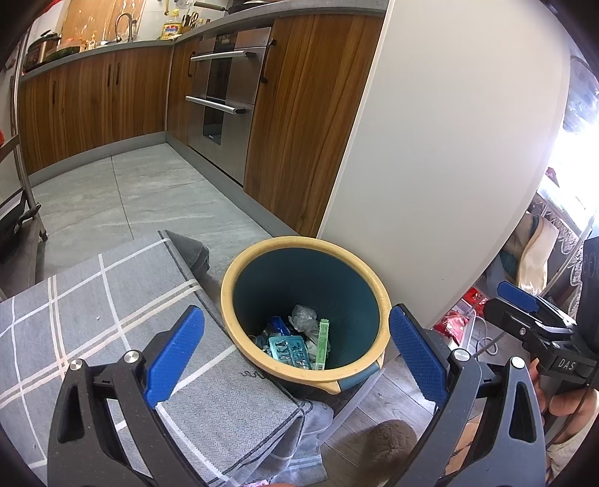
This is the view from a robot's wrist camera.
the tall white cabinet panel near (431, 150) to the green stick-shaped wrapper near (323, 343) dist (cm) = 38.7
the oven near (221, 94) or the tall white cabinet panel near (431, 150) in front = tall white cabinet panel
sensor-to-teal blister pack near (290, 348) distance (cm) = 38.7
